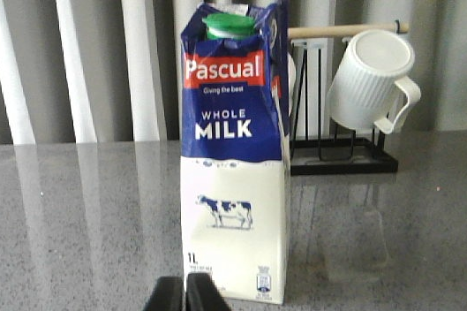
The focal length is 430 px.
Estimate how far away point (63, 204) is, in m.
0.518
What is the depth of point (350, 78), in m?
0.521
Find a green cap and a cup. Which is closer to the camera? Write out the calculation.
Green cap: at (223, 26), depth ≈ 26.4 cm
Cup: at (371, 79), depth ≈ 50.2 cm
Compare the depths: 26.4 < 50.2
Closer: green cap
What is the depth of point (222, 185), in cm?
28.5
